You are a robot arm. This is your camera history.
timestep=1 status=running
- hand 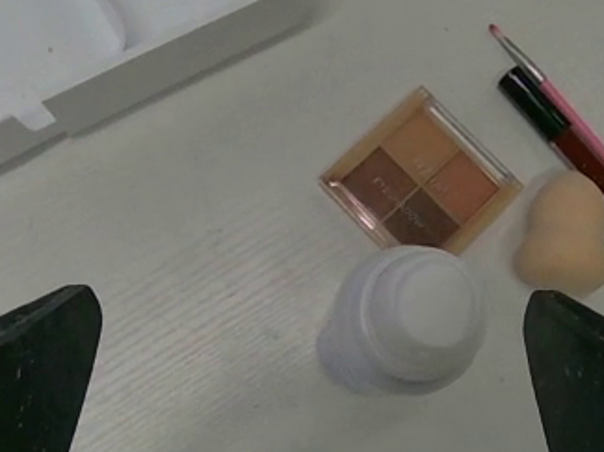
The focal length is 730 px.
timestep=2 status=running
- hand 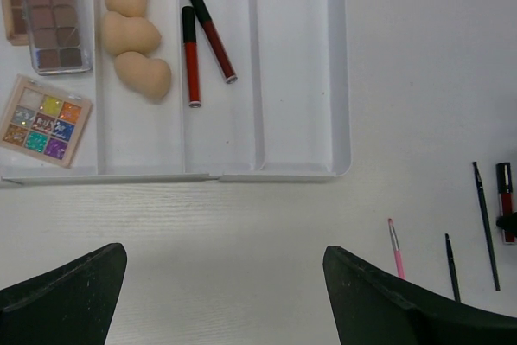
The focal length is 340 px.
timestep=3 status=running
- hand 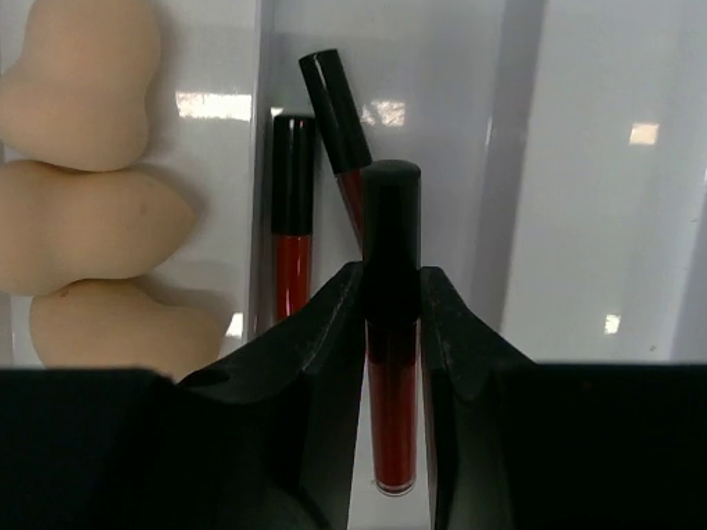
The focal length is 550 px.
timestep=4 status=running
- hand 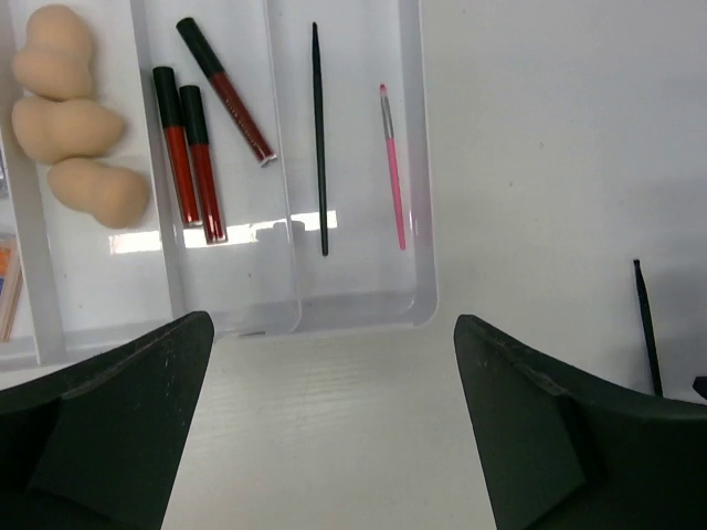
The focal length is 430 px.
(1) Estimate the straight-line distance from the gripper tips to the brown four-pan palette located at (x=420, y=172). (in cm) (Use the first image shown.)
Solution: 19.1 cm
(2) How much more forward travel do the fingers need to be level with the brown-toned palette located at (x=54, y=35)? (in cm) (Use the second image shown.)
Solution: 25.3 cm
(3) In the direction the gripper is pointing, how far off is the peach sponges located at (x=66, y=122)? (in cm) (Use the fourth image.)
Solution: 14.0 cm
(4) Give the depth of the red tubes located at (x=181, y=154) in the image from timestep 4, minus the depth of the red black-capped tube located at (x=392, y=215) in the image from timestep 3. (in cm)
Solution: 15.5 cm
